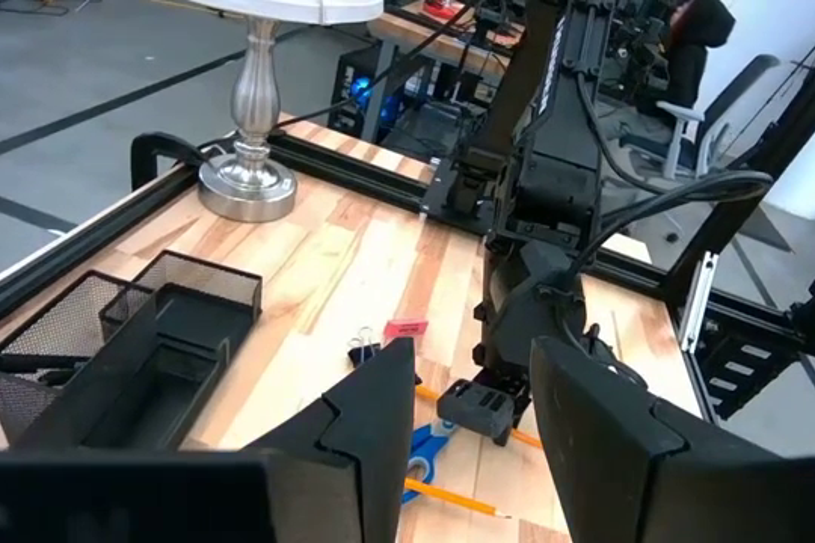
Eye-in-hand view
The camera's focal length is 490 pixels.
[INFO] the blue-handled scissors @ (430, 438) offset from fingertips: Left 1.2 centimetres; down 24.1 centimetres; forward 28.0 centimetres.
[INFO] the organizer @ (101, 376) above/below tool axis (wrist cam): Down 13.0 centimetres.
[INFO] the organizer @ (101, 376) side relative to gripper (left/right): Left.
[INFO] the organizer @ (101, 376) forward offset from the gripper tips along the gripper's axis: 20.5 centimetres.
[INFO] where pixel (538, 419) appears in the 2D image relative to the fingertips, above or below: Below.
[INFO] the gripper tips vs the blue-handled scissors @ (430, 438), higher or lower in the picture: Higher.
